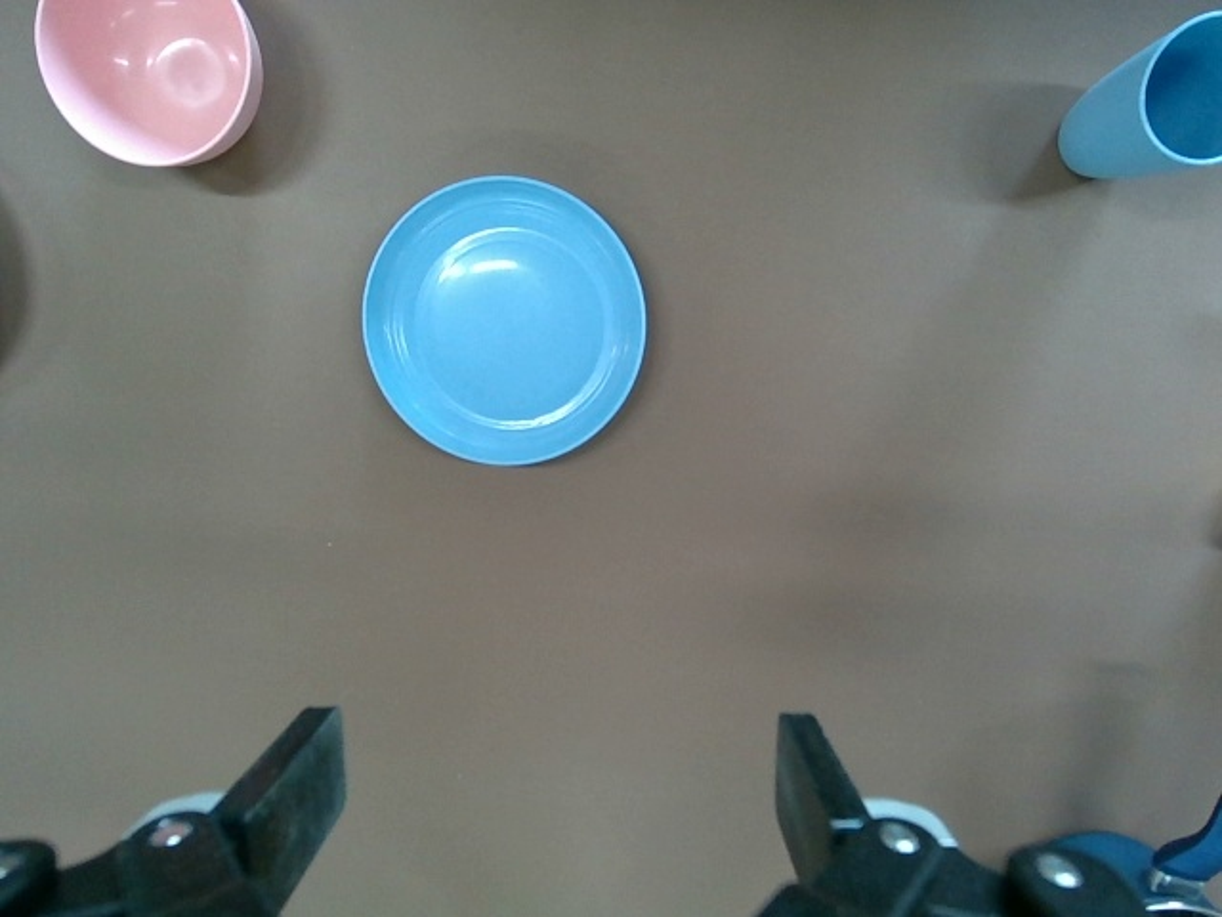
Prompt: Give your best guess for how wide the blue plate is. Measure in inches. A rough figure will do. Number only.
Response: 8

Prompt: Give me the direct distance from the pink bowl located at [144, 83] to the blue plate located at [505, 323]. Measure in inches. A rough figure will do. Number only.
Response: 12

